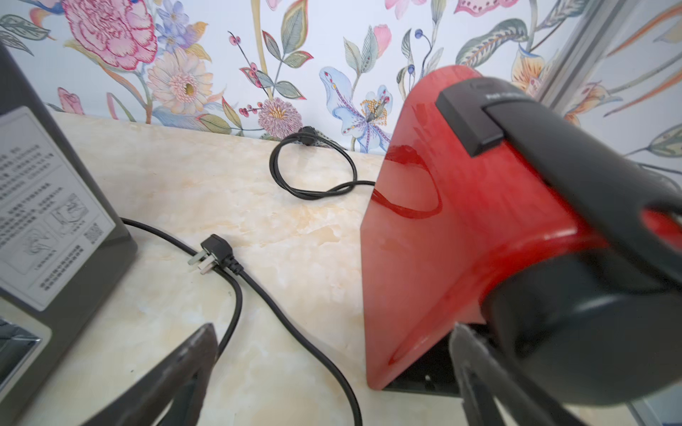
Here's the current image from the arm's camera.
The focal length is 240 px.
Q: distance between pixel (530, 338) and pixel (358, 265) (centimetres)? Format: JSON
Answer: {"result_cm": 21}
Compute the depth of pixel (358, 265) in camera coordinates. (Unit: centimetres) Format: JSON
Answer: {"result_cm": 29}
Need depth of pixel (227, 252) from the camera. (Unit: centimetres) Format: JSON
Answer: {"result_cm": 26}
what depth is pixel (353, 261) at
(Unit: centimetres) Format: JSON
Answer: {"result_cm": 29}
Tell me: pixel (530, 338) or pixel (364, 254), which is nearer the camera? Format: JSON
Answer: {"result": "pixel (530, 338)"}
what is distance of pixel (141, 242) to the camera
(Unit: centimetres) Format: JSON
Answer: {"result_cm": 28}
How far back from the lens is pixel (214, 222) (centimetres)? Format: JSON
Answer: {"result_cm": 32}
